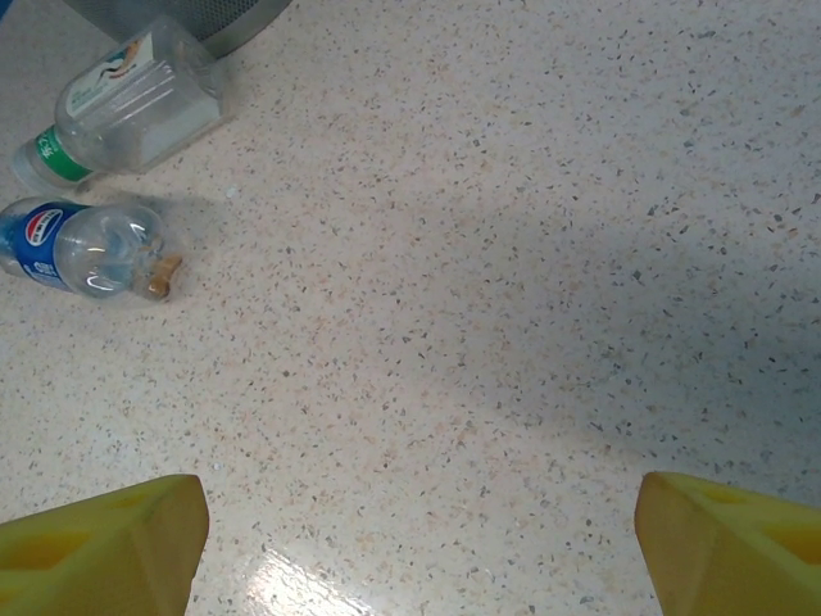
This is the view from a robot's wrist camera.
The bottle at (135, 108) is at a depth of 31.9 cm.
